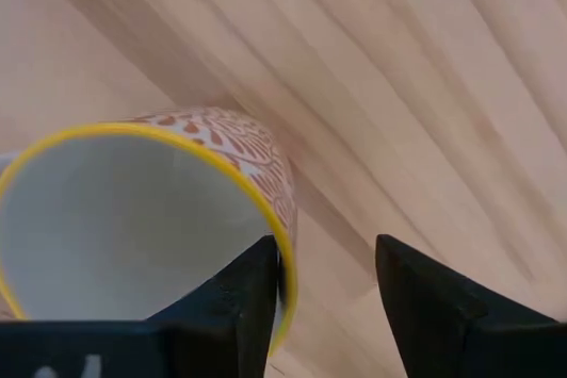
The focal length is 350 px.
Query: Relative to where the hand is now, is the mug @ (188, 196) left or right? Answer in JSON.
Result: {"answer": "left"}
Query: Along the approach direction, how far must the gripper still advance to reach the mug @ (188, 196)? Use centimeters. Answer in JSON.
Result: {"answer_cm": 8.0}
